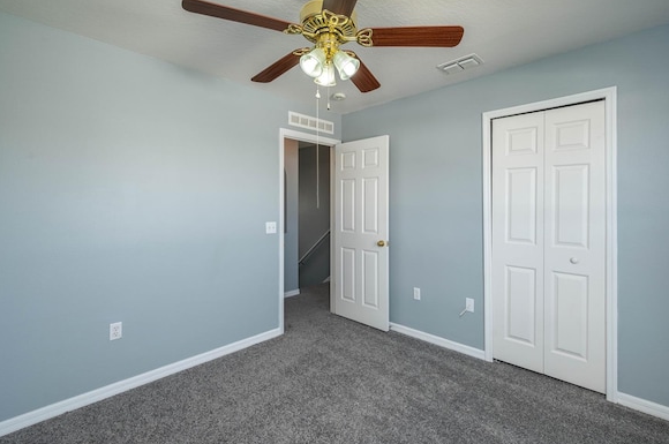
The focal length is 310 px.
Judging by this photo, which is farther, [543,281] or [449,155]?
[449,155]

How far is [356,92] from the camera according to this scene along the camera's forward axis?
9.78 ft

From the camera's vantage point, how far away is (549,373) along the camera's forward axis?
2312mm

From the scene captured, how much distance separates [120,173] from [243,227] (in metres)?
1.03

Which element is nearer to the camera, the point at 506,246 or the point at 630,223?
the point at 630,223

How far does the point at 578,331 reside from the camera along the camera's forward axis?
218 cm

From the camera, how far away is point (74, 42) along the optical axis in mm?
2055

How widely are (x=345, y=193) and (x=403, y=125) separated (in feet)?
3.21

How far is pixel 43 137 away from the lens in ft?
6.48

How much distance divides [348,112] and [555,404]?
328 cm

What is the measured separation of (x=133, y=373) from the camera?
2333 mm

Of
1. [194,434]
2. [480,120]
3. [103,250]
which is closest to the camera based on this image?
[194,434]

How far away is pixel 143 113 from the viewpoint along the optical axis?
92.1 inches

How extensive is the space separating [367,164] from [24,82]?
104 inches

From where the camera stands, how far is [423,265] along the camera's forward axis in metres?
3.03

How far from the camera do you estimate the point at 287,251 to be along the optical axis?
15.3ft

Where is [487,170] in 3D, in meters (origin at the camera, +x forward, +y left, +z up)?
(2.57, -1.31, 0.45)

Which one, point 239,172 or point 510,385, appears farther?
point 239,172

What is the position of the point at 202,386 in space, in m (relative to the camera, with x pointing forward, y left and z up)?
(2.32, 0.96, -1.21)

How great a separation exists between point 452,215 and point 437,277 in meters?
0.62

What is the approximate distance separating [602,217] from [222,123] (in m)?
3.05

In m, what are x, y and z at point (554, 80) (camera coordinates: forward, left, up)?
(2.20, -1.64, 1.06)

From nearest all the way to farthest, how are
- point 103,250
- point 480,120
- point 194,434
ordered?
point 194,434 → point 103,250 → point 480,120
